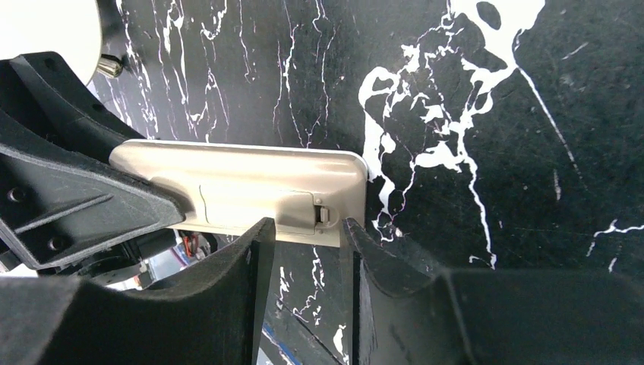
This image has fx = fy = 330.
1. The spot at (248,182) nearer to the lens than the spot at (257,330)?
A: Yes B: No
B
2. Kindly provide the distance between the spot at (496,156) and the spot at (248,182).
A: 102 mm B: 48 mm C: 22 mm
A
3. If I'm looking through this camera, how far away is the spot at (561,245)?
A: 53 mm B: 207 mm C: 105 mm D: 27 mm
C
4. I want to know how far the latch seen at (323,215) is from the camera.
A: 315 mm B: 151 mm
B
5. what depth is the spot at (194,146) at
A: 161 mm B: 100 mm
A
